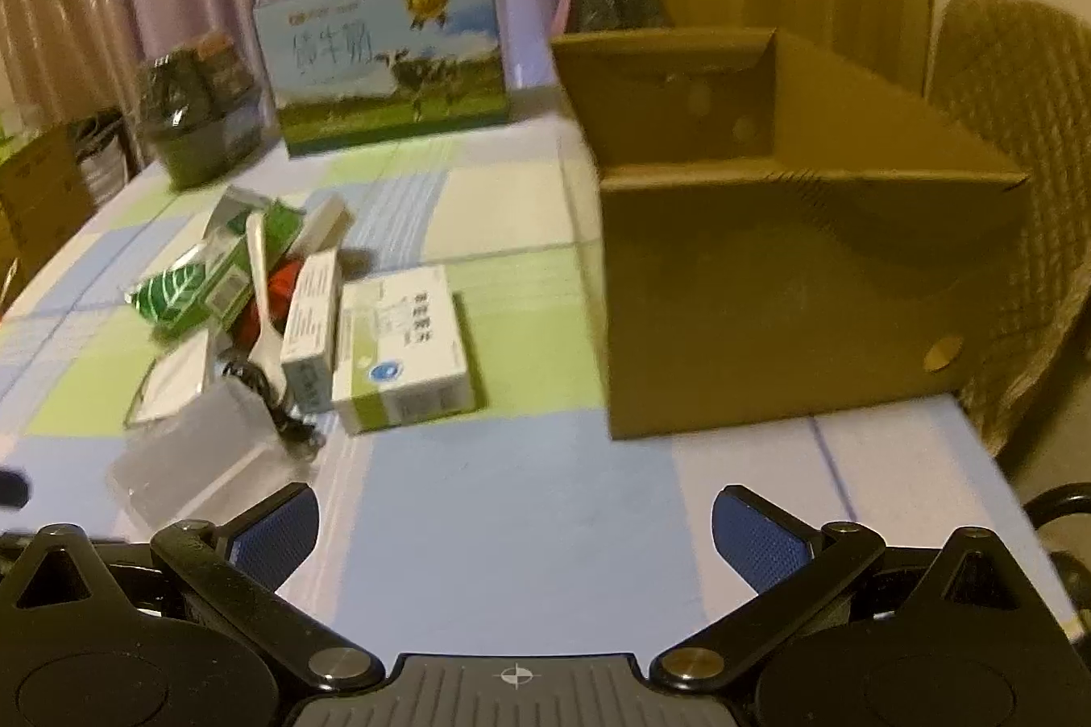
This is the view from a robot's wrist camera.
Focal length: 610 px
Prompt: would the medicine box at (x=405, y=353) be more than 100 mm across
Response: no

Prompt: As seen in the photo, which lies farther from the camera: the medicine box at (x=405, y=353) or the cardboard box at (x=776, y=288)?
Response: the medicine box

